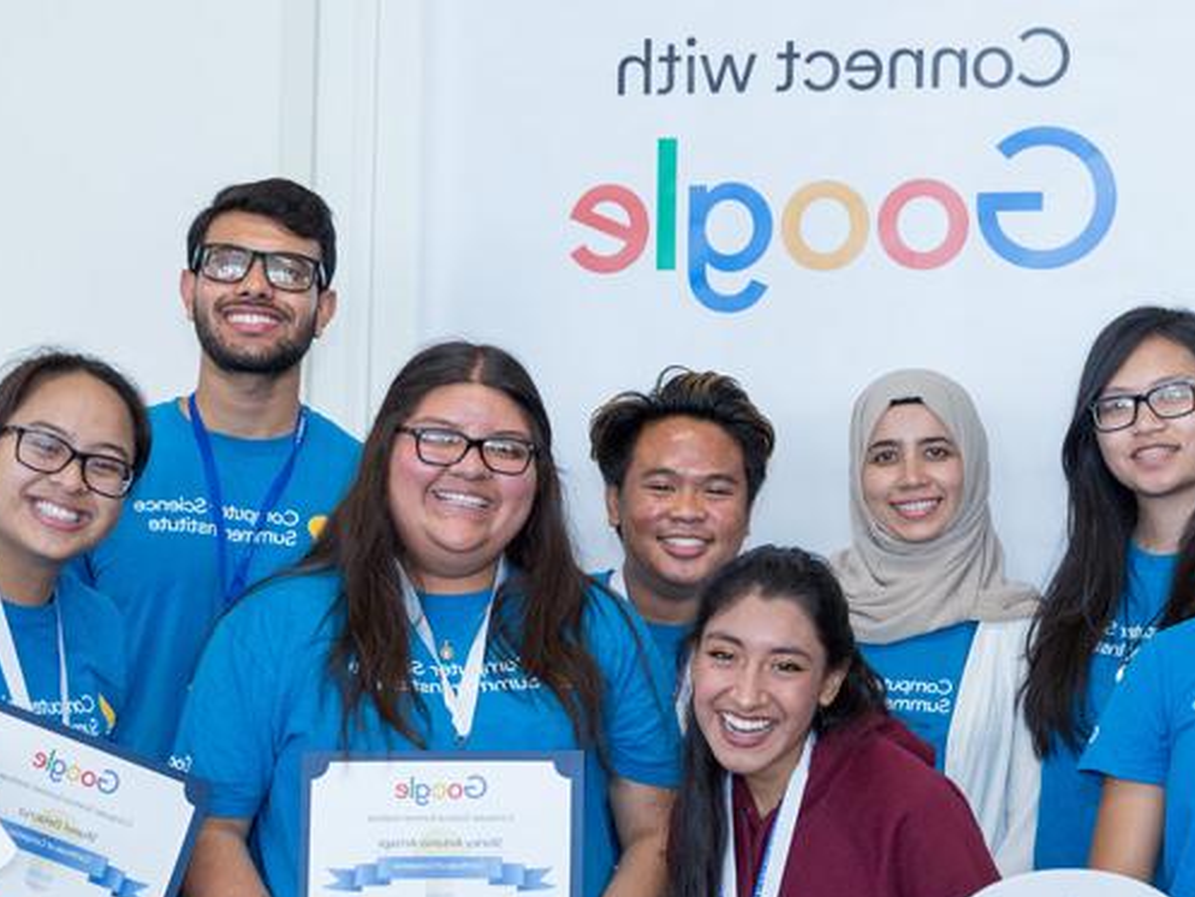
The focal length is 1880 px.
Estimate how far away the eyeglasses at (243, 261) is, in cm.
334.4
